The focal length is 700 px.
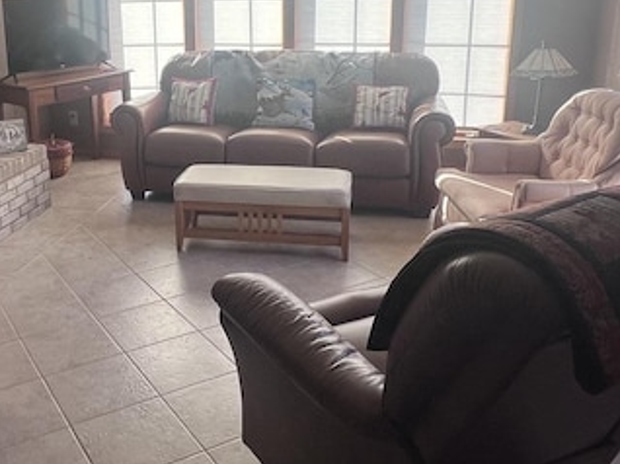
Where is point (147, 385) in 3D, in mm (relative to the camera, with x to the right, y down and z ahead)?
(-603, 561, 2579)

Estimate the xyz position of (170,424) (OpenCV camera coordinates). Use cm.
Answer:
(-47, 64, 238)

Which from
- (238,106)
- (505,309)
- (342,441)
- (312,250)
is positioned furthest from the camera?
(238,106)

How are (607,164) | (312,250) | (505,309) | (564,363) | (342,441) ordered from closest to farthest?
(505,309) → (564,363) → (342,441) → (607,164) → (312,250)

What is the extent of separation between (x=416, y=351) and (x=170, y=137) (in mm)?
3367

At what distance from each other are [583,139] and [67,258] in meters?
2.64

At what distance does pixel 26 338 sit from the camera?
2.83 meters

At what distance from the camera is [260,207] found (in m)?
3.72

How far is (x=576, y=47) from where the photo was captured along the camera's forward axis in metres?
5.00

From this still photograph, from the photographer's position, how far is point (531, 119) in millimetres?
5211

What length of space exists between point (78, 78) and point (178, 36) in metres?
0.99

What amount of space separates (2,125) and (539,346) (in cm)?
391

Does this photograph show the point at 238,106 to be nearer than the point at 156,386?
No

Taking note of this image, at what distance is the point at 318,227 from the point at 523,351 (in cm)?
307

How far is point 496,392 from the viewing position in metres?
1.23

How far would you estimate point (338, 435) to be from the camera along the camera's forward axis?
166 centimetres

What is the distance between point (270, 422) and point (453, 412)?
767 millimetres

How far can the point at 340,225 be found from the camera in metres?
4.01

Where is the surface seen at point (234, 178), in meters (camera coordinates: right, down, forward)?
(-0.41, -0.29, 3.76)

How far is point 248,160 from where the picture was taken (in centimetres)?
438

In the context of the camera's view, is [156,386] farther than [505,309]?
Yes

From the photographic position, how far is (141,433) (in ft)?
7.61

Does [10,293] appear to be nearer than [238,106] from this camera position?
Yes
